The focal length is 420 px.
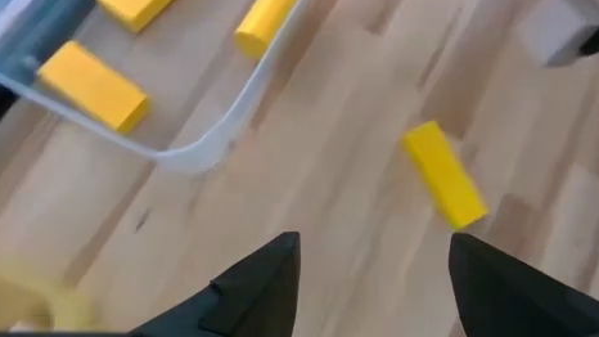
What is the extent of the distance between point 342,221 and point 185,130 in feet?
0.396

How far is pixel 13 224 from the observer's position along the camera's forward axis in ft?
0.869

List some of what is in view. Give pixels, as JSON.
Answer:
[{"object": "tan cube", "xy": [558, 25]}]

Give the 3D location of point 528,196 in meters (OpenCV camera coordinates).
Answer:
(0.172, 0.021, 0.294)

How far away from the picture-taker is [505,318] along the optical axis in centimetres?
7.3

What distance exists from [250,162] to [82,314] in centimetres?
13.2

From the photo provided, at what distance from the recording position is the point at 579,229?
289mm

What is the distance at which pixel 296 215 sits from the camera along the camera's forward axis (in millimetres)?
278

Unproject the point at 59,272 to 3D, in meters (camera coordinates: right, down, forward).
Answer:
(-0.141, 0.062, 0.259)

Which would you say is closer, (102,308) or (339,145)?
(102,308)

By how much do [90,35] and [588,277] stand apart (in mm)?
390

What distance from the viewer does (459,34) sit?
0.325m

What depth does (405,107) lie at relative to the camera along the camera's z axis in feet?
0.999

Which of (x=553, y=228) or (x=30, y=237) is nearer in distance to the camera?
(x=30, y=237)

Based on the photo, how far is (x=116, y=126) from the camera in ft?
0.873

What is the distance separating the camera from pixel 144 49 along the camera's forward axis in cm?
29.8

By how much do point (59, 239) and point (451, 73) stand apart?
0.955ft
